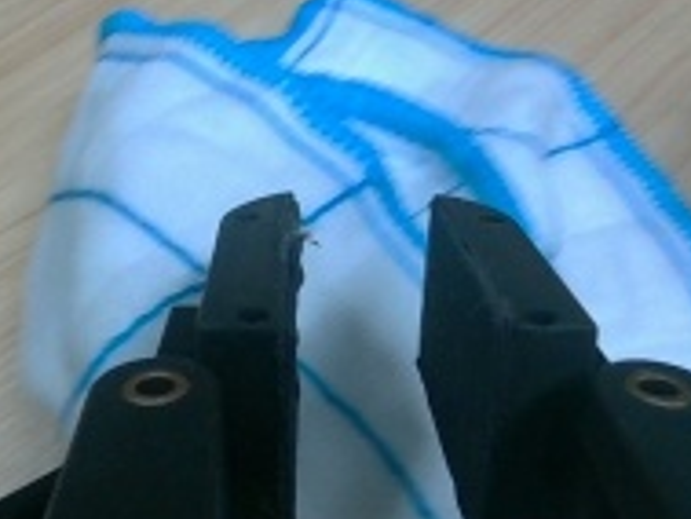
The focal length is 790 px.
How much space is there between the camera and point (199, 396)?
0.071 metres

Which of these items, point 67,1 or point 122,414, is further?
point 67,1

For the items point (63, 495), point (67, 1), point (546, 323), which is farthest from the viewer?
point (67, 1)

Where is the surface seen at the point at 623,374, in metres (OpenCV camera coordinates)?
(0.026, 0.011, 0.077)

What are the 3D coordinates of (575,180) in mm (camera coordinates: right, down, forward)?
(55, -19, 195)

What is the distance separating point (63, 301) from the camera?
158mm

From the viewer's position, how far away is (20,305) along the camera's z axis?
0.177m

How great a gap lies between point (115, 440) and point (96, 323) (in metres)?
0.081

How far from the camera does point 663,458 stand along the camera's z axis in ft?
0.213

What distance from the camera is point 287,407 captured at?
3.18 inches

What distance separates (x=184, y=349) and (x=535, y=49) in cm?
16.4

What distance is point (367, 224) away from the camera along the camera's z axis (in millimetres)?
152

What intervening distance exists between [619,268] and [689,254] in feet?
0.055

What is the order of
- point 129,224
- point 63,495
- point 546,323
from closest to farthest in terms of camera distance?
point 63,495
point 546,323
point 129,224

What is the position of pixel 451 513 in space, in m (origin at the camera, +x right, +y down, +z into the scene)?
(0.015, 0.037, 0.119)

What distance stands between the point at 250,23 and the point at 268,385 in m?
0.170

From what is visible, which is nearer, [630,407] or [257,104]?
[630,407]

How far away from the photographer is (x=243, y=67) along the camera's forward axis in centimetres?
17.5

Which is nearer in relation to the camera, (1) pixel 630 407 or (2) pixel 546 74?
(1) pixel 630 407

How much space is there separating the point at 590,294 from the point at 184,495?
0.451 feet

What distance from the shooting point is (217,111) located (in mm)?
168

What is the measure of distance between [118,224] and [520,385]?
98mm

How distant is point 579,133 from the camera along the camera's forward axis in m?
0.201
